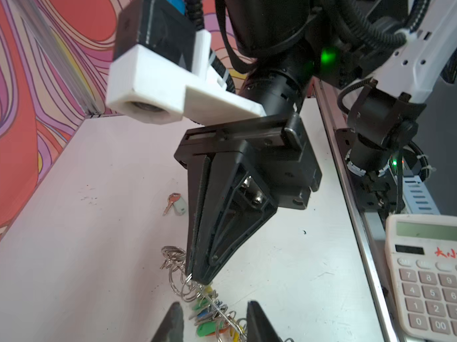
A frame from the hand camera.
> how far to the key seen at (172, 197) from the fingertips
Around 38.8 centimetres, I'd say.
> gripper pushed 21 centimetres where it points... still short of the calculator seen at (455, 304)?
No.
> If the gripper were to line up with the calculator, would it shift left or right?
Right, I think.
